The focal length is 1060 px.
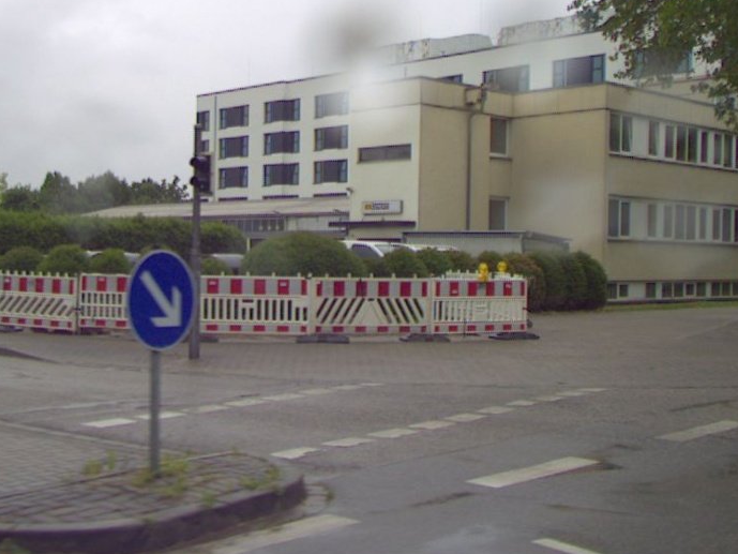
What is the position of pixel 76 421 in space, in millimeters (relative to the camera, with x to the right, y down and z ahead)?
(-2582, 1239, 9154)

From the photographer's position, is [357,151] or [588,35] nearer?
[357,151]

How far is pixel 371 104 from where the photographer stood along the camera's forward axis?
37074mm

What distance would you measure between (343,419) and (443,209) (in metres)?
27.0

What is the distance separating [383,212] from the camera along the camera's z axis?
36769mm

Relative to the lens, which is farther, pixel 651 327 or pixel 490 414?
pixel 651 327

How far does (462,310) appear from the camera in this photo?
23.5 m

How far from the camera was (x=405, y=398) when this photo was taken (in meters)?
11.7

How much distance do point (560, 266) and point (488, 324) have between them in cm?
855

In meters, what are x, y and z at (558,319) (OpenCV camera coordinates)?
(3.88, 0.85, 23.46)

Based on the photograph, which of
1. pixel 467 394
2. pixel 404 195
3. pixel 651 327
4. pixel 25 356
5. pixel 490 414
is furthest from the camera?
pixel 404 195

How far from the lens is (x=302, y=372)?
1422 cm

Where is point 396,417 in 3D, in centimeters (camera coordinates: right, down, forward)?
(24, 128, 1024)

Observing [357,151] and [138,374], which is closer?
[138,374]

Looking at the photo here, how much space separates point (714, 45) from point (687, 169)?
16.8 m

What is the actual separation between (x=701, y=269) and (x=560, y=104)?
28.1ft

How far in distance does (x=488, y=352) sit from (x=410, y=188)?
64.4ft

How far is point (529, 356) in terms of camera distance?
1643 cm

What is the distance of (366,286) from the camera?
18284mm

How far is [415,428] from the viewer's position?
963cm

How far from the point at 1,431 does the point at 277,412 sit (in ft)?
9.08

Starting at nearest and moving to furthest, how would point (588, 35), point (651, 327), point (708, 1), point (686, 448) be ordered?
1. point (686, 448)
2. point (651, 327)
3. point (708, 1)
4. point (588, 35)

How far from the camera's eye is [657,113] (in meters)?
39.5
